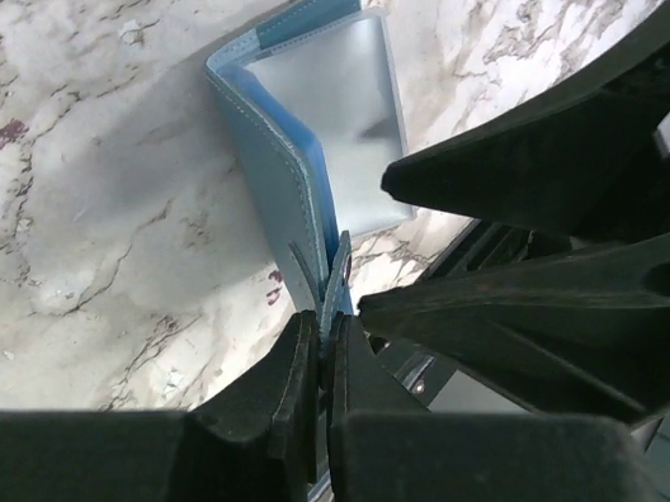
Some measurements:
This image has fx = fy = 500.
Operator: How far apart are the spot at pixel (x=405, y=176) and the spot at pixel (x=306, y=326) in real space, point to point in cm? A rough figure will do. Leave out the unit.
Robot: 8
Operator: Given the spot at pixel (x=277, y=34) and the spot at pixel (x=306, y=326), return the one closer to the camera.
Robot: spot at pixel (x=306, y=326)
Operator: Is the spot at pixel (x=347, y=183) at a shallower depth than the spot at pixel (x=405, y=176)? Answer yes or no.
Robot: No.
Operator: How much distance separates the camera from the spot at pixel (x=27, y=347) in cm? A rough figure will do. Leave out the unit.
Robot: 17
Operator: Depth of the spot at pixel (x=437, y=227) from the viewer in cm? A rough figure will do. Leave out the unit.
Robot: 34
